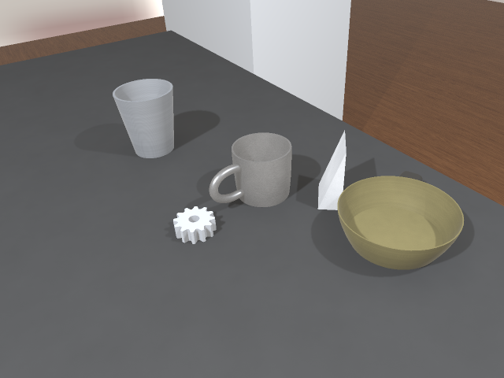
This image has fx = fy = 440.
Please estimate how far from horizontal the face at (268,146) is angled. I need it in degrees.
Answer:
89
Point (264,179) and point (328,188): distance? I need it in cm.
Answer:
7.3
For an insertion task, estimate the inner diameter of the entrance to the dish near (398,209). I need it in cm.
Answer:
12.0
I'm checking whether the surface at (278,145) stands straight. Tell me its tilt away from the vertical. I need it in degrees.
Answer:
1
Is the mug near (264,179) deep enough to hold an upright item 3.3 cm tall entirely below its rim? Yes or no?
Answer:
yes
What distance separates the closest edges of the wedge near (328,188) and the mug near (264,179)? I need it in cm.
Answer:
3.6
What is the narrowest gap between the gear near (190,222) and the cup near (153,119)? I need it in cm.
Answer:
15.4
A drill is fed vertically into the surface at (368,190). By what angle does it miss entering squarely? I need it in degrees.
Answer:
71
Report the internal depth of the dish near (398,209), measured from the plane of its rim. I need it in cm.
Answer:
3.4
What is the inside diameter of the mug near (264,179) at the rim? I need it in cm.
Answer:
6.6
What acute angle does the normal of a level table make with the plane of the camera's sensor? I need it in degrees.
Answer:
35
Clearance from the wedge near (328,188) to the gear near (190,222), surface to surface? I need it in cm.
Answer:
12.1
